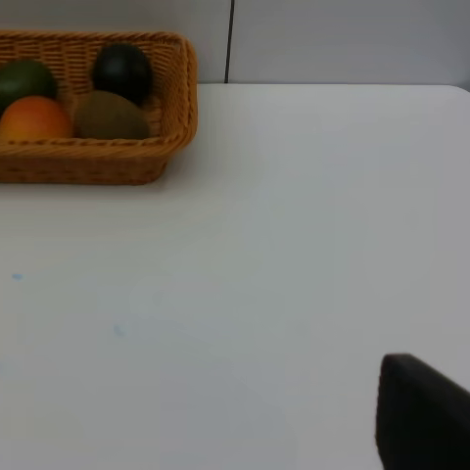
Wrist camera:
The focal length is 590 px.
Could you work out how far sideways the hand needs to shift to line up with the orange basket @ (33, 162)?
A: 0.11 m to the left
B: 0.11 m to the right
A
From the fingertips, how far forward (along the gripper axis) is the orange basket?
A: 0.40 m
B: 0.19 m
A
